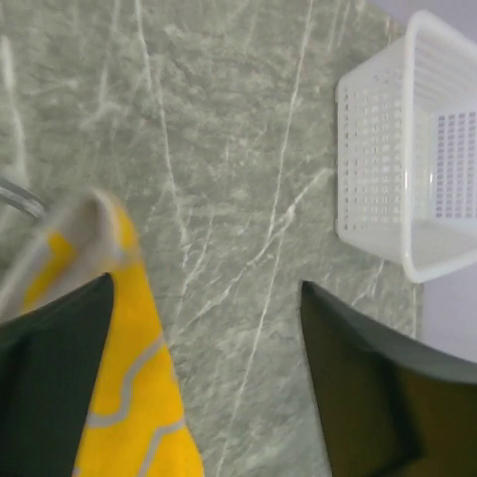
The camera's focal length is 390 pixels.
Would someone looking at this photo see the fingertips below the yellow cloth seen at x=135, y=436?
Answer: no
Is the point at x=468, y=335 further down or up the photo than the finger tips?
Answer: down
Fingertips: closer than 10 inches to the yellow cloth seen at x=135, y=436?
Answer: yes
